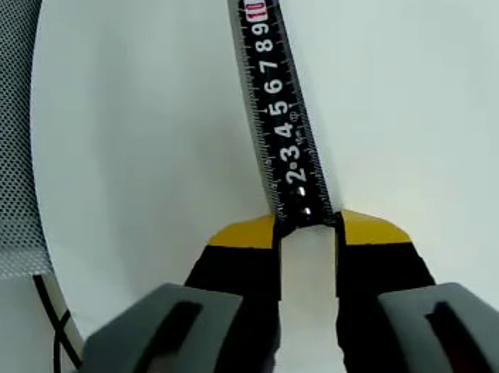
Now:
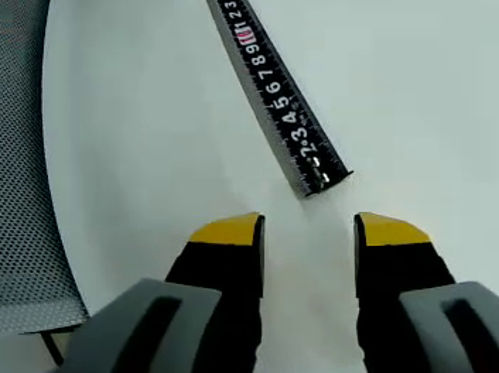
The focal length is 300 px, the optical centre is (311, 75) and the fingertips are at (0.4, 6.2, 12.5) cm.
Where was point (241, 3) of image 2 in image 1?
out of view
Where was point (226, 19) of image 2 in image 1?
out of view
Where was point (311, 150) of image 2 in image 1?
[293, 155]
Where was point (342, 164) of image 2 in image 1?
[323, 179]
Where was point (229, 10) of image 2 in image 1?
out of view
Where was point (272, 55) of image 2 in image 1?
[281, 43]
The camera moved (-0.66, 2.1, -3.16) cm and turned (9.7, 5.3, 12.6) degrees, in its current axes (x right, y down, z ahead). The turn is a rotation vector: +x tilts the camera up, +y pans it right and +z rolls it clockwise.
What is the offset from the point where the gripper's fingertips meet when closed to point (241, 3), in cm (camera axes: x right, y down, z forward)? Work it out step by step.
In image 1: out of view, so can't triangulate
Estimated depth ≈ 19.7 cm
Right of the camera ≈ -4.8 cm
Down from the camera ≈ -4.9 cm
Offset = (right, down, depth) - fingertips = (-4.8, -4.9, 19.7) - (0.4, 6.2, 12.5) = (-5.2, -11.1, 7.2) cm
Between the fingers? no
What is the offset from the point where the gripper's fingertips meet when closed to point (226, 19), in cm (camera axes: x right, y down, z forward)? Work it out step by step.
In image 1: out of view, so can't triangulate
Estimated depth ≈ 19.1 cm
Right of the camera ≈ -5.6 cm
Down from the camera ≈ -3.7 cm
Offset = (right, down, depth) - fingertips = (-5.6, -3.7, 19.1) - (0.4, 6.2, 12.5) = (-6.0, -9.9, 6.6) cm
Between the fingers? no
